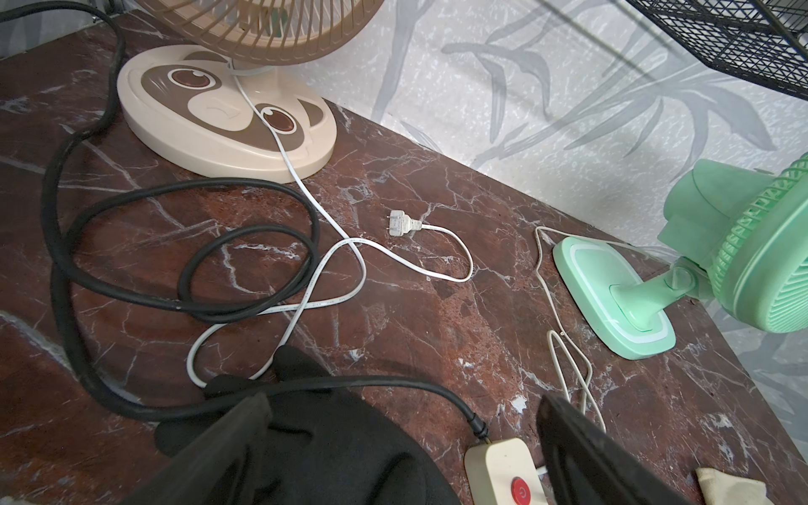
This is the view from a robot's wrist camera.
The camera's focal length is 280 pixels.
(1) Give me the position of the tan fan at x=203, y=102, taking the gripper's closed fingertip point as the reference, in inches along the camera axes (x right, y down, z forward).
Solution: (-8.1, -7.6, 7.7)
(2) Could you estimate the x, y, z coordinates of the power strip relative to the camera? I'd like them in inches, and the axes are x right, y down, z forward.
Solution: (2.9, 6.0, 8.3)
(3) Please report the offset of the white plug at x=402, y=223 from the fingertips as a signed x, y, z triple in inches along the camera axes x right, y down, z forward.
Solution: (0.0, -3.2, 9.2)
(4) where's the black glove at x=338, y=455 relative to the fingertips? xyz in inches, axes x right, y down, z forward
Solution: (-1.7, 3.0, 3.6)
